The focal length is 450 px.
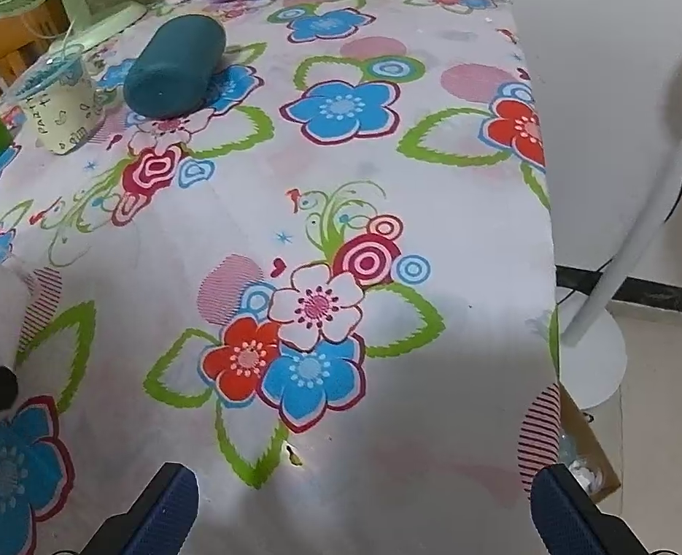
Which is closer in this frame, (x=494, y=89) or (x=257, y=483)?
(x=257, y=483)

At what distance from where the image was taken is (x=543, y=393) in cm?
15.8

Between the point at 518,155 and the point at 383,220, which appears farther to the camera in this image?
the point at 518,155

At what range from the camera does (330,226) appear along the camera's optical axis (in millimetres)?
223

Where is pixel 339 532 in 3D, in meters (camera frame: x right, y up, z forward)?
(-0.001, -0.087, 0.137)

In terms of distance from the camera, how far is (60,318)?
0.215 metres

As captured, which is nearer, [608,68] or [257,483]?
[257,483]

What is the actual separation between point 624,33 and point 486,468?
0.675 m

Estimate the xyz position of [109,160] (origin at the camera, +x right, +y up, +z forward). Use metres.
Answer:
(-0.174, 0.094, 0.301)

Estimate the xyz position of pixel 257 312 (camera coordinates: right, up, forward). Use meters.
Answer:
(-0.037, -0.015, 0.195)

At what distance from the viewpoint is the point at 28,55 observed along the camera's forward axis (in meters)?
0.681

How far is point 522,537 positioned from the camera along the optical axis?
127mm

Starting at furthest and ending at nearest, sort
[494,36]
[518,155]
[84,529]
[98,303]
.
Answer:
[494,36]
[518,155]
[98,303]
[84,529]

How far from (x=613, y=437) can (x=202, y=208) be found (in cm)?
93.9

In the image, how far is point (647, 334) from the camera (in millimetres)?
926

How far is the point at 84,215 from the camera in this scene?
26.6 cm

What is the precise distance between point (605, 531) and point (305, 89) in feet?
1.051

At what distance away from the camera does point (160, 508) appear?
0.086 m

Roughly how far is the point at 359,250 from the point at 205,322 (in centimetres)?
7.9

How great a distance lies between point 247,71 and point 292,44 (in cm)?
5.8

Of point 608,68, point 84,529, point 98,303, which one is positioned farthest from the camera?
point 608,68

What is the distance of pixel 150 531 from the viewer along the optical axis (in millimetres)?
78

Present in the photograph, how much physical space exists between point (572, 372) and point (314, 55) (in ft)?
2.749
